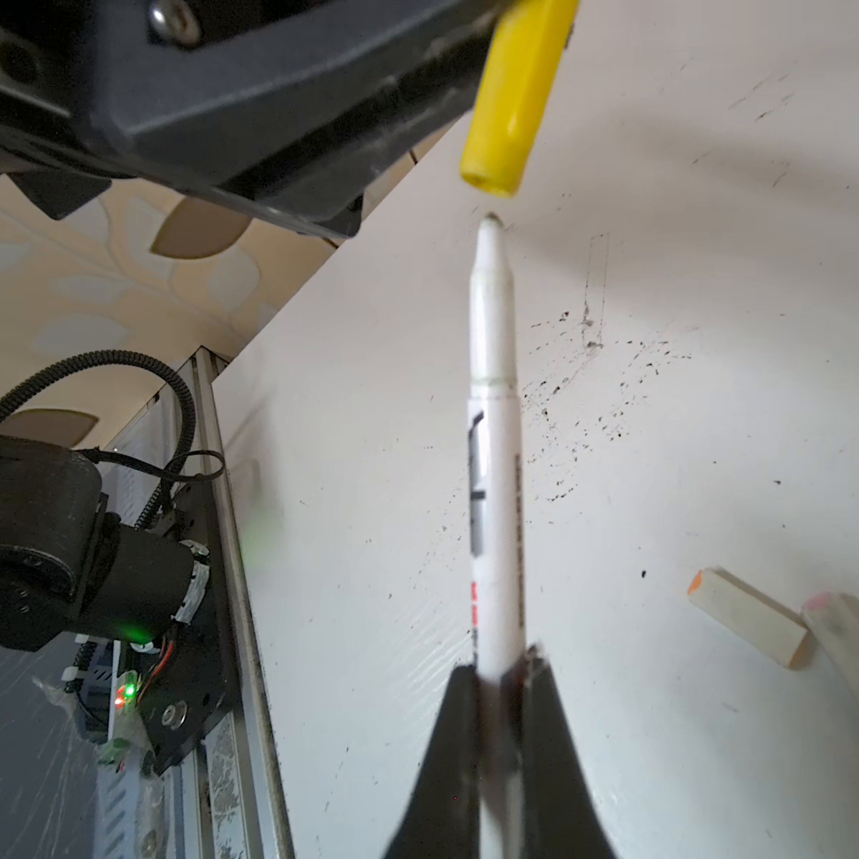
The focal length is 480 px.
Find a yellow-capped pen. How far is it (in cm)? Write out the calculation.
Location: (526, 43)
Opposite edges: (481, 79), (546, 101)
Size in pixels = √((546 − 481)² + (101 − 79)²) = 69 px
True size ≈ 1.1 cm
Distance = focal length × true size ÷ size in pixels = 480 × 1.1 ÷ 69 = 7.7 cm
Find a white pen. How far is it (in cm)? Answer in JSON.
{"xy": [492, 406], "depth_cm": 8.3}
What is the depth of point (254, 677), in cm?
28.2
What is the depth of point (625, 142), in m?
0.344
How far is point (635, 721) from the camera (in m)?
0.178
